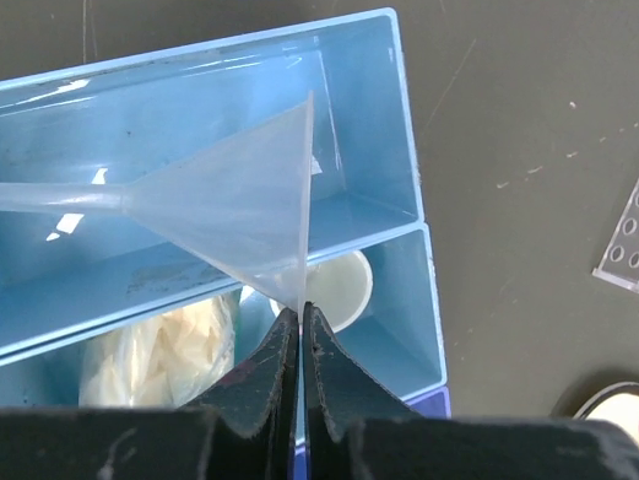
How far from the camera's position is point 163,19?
0.198 meters

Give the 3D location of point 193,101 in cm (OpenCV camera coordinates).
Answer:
(-5.4, -5.9, 20.6)

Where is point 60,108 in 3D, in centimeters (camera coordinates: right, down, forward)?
(-10.3, -5.2, 19.0)

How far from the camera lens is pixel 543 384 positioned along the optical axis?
1.099 ft

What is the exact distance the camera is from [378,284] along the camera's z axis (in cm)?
23.3

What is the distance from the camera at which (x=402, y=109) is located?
0.164m

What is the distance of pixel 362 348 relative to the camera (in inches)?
9.20

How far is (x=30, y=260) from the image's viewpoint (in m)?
0.202

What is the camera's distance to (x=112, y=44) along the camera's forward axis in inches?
7.64

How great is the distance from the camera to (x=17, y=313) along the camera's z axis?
6.50 inches

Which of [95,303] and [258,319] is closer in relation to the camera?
[95,303]

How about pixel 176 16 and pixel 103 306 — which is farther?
pixel 176 16

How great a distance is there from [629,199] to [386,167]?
0.216m

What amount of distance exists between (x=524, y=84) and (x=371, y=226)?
148 millimetres

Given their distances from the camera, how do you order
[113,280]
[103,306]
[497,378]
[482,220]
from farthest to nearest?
[497,378] > [482,220] > [113,280] > [103,306]

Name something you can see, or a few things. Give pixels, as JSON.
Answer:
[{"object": "divider", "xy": [393, 241]}]

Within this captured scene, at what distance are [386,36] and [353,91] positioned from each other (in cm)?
3.9

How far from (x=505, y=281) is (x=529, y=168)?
0.069 meters
